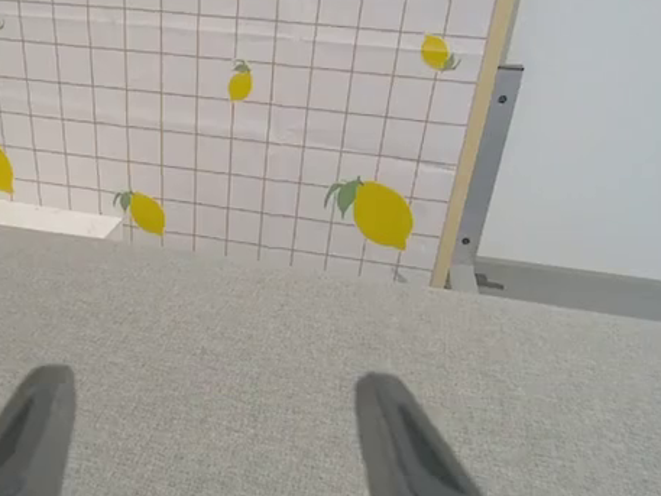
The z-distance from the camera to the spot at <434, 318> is 45.5 cm.
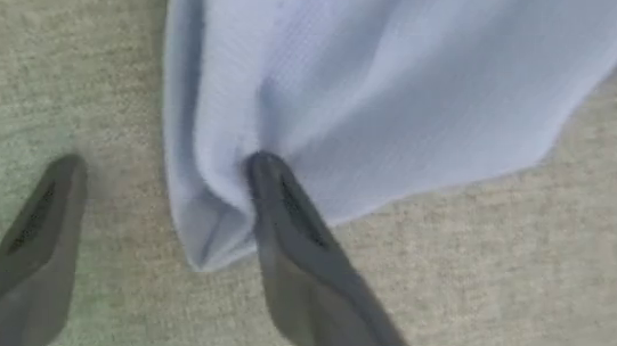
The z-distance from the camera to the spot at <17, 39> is 7.4 cm.
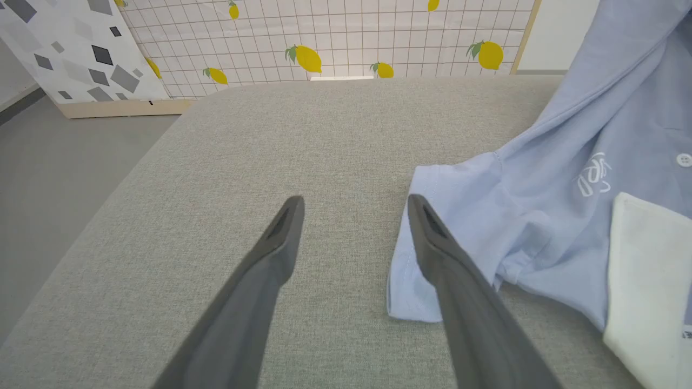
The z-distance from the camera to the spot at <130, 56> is 89.4 cm.
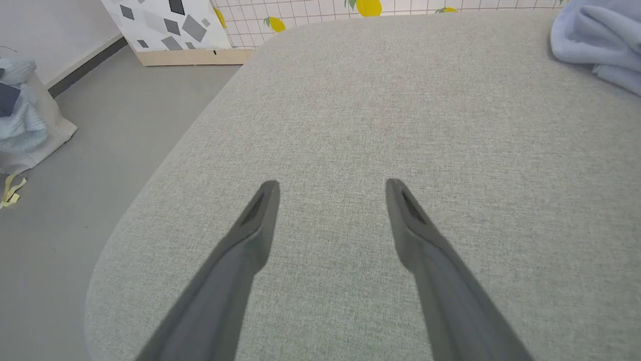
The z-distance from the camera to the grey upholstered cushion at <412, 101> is 24.5 cm.
